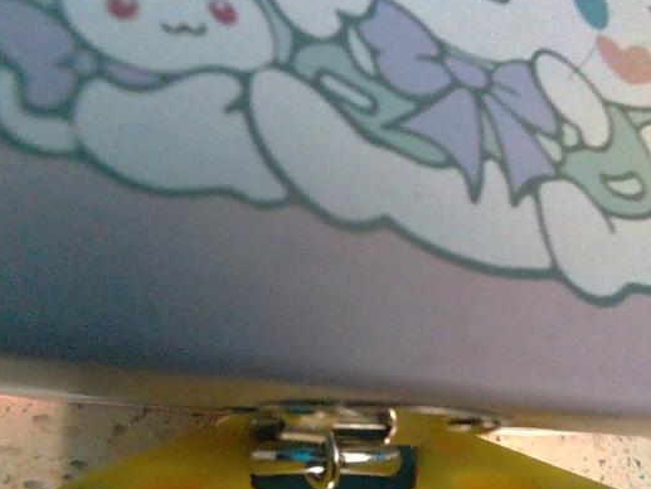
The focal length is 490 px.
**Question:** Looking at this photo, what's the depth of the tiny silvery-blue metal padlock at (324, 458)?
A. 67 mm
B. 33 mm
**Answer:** A.

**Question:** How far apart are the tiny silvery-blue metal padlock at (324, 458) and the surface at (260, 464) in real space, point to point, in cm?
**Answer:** 0.9 cm.

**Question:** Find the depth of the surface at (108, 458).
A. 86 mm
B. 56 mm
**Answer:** A.

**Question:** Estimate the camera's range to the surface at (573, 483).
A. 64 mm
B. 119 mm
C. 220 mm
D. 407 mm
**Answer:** A.

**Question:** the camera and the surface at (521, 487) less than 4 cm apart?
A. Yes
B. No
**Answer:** B.

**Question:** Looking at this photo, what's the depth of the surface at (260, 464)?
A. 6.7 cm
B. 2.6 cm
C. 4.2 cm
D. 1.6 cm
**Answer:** A.

